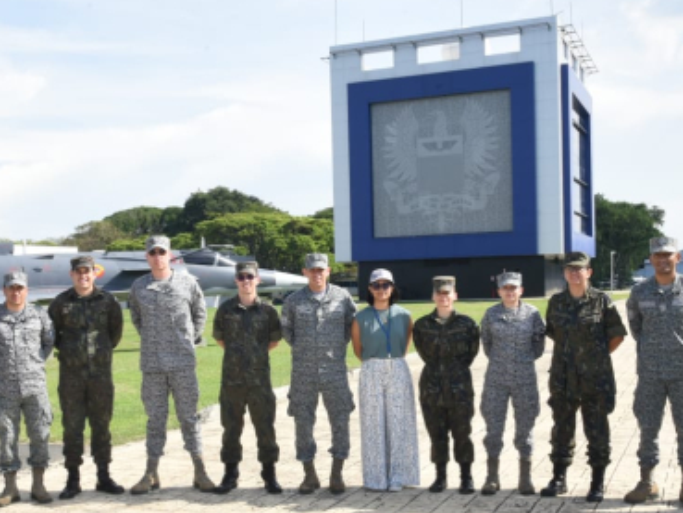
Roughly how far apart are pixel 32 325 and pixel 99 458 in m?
1.26

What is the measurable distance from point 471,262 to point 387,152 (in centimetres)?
880

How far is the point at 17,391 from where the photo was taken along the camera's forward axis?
6963mm

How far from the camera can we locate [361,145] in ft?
190

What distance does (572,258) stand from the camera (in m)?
7.01

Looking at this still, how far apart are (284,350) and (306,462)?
1368cm

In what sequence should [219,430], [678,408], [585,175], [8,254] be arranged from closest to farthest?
[678,408] < [219,430] < [8,254] < [585,175]

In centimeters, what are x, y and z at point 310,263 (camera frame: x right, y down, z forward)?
(-27, 6, 740)

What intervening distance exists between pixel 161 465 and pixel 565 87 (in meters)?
53.0

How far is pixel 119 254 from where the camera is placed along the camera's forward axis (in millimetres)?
26581

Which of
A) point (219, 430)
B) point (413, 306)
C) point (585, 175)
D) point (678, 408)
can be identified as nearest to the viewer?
point (678, 408)

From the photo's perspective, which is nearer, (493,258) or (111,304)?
(111,304)

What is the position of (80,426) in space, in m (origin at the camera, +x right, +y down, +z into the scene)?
(-2.22, 1.44, 7.35)

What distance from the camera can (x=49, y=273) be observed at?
83.7ft

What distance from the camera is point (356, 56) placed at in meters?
60.1

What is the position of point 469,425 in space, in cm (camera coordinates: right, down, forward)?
(103, 137, 721)

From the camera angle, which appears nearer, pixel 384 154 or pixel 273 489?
pixel 273 489

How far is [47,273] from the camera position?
83.5 ft

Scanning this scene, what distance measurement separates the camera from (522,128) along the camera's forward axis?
54802 millimetres

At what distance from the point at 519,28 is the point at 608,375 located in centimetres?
5257

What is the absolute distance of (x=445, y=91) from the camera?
56.2 metres

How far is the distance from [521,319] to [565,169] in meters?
52.2

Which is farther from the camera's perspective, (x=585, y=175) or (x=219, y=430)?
(x=585, y=175)
